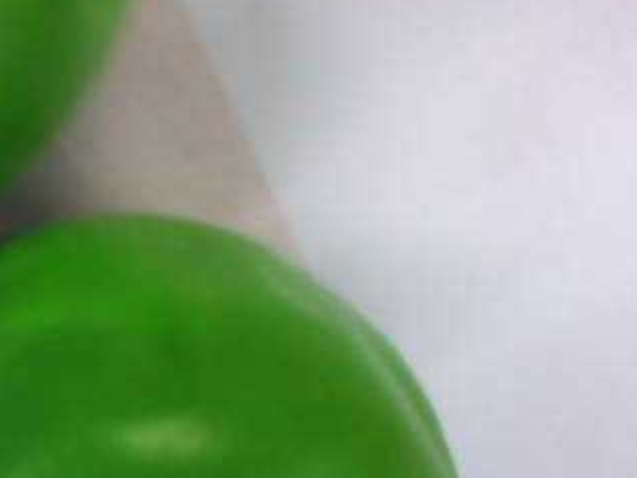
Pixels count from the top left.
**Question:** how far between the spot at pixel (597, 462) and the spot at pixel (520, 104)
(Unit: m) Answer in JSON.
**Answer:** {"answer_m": 0.064}

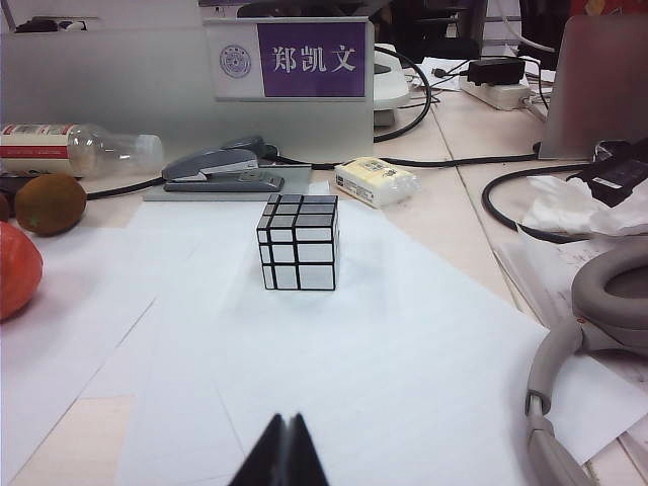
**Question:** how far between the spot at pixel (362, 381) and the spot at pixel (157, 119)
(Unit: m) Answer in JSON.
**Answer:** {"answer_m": 0.447}

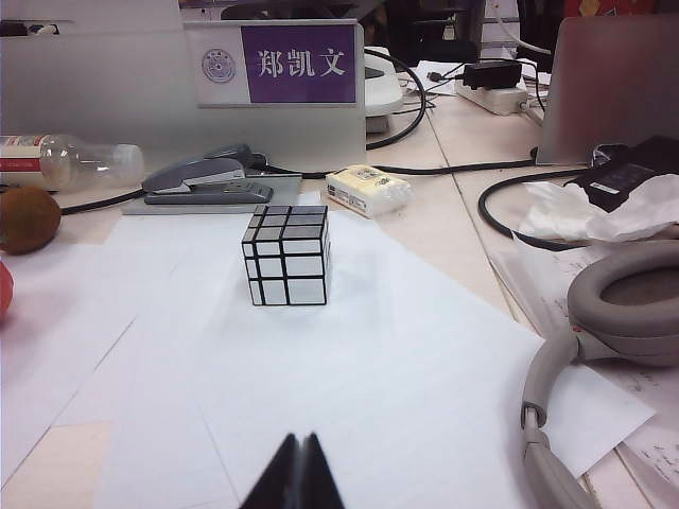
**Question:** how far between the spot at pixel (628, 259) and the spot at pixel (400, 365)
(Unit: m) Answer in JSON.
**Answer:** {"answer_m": 0.163}

